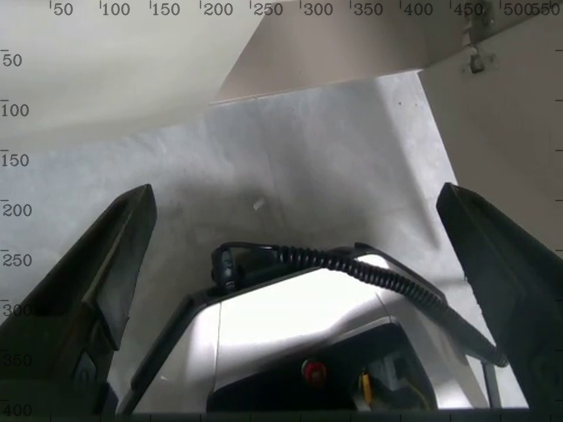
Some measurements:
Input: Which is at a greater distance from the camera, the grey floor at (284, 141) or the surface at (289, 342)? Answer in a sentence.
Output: My answer is the grey floor at (284, 141).
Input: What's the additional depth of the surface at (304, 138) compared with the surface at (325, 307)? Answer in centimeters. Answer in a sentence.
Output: It's 24.1 centimetres farther away.
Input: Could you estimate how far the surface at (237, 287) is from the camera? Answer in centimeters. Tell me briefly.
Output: Roughly 44.9 centimetres from the viewpoint.
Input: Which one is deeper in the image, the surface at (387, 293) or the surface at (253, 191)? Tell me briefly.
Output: Farther: the surface at (253, 191)
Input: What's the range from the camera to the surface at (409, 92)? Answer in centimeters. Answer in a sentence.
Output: It's roughly 76.9 centimetres from the lens.
